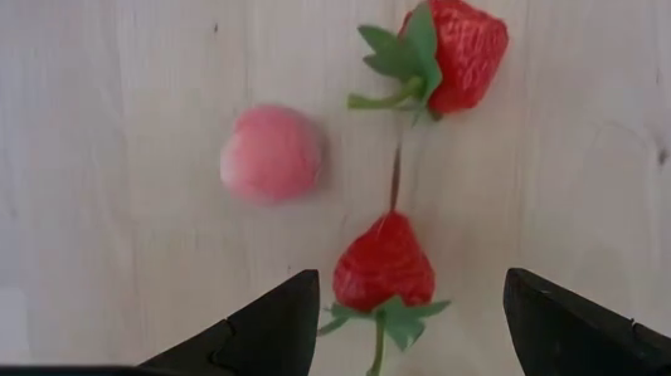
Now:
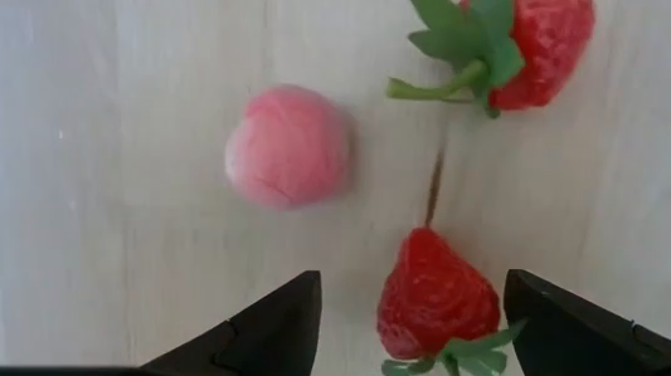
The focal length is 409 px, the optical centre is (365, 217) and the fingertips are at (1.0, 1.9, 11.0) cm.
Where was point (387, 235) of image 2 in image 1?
[357, 222]
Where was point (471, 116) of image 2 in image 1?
[420, 119]
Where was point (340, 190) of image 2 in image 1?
[315, 188]
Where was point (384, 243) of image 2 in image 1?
[355, 229]
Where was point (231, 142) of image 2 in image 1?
[223, 153]
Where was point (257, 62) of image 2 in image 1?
[239, 87]
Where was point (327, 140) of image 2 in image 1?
[303, 147]
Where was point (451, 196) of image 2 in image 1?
[409, 186]
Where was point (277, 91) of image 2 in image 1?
[260, 109]
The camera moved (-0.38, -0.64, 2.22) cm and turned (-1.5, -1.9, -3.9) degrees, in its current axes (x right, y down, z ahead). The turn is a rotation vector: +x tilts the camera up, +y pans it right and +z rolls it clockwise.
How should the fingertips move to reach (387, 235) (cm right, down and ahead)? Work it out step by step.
Match in image 1: (357, 222)
Lens distortion: small
With the camera's turn undone = (357, 222) rotated by (1.5, 1.9, 3.9) degrees = (371, 211)
Shift in y = 211 - 235 = -24 px
Pixels from centre = 211 - 217 = -6 px
Depth = (focal length × move down - pixels from centre × move ahead) / shift = (409 × (-0.64) - (-6) × 2.22) / (-24) = (-261.76 - (-13.32)) / (-24) = -248.44 / (-24) = 10.4 cm
Right of the camera = (x - centre x) × depth / focal length = (387 - 365) × 10.4 / 409 = 0.6 cm
Down from the camera = (y - centre y) × depth / focal length = (235 - 217) × 10.4 / 409 = 0.5 cm
From the fingertips = (right, down, depth) - fingertips = (0.6, 0.5, 10.4) - (1.0, 1.9, 11.0) = (-0.4, -1.4, -0.6) cm
Between the fingers? maybe
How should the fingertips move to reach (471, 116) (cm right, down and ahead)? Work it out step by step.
Match in image 1: (420, 119)
Lens distortion: small
With the camera's turn undone = (420, 119) rotated by (1.5, 1.9, 3.9) degrees = (441, 112)
Shift in x = 441 - 471 = -30 px
Pixels from centre = 441 - 365 = 76 px
Depth = (focal length × move right - pixels from centre × move ahead) / shift = (409 × (-0.38) - 76 × 2.22) / (-30) = (-155.42 - 168.72) / (-30) = -324.14 / (-30) = 10.8 cm
Right of the camera = (x - centre x) × depth / focal length = (471 - 365) × 10.8 / 409 = 2.8 cm
Down from the camera = (y - centre y) × depth / focal length = (116 - 217) × 10.8 / 409 = -2.7 cm
From the fingertips = (right, down, depth) - fingertips = (2.8, -2.7, 10.8) - (1.0, 1.9, 11.0) = (1.8, -4.6, -0.2) cm
Between the fingers? no
